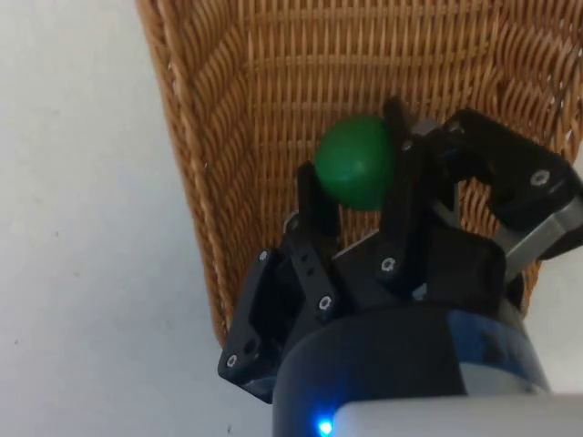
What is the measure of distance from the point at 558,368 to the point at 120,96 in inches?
16.27

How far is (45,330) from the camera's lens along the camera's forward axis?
468 mm

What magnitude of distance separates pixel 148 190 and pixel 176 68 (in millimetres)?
148

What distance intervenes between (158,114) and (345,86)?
0.365ft

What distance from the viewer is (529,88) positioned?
0.887ft

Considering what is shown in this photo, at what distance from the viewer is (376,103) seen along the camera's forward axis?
0.30 m

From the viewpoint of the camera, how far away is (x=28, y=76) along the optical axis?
1.023ft

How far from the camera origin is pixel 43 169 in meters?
0.35

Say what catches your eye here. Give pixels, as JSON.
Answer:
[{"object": "ball", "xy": [353, 164]}]

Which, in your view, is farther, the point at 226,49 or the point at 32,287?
the point at 32,287

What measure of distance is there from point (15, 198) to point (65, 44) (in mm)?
125

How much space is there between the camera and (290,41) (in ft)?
0.92

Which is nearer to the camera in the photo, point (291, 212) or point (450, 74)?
point (450, 74)

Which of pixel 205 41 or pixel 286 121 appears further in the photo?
pixel 286 121

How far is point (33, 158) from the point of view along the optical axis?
1.148 feet

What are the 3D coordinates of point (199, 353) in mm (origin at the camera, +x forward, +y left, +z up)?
(484, 81, -109)

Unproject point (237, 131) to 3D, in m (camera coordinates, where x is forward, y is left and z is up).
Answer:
(0.299, 0.030, 0.052)

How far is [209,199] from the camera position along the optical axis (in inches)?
11.20
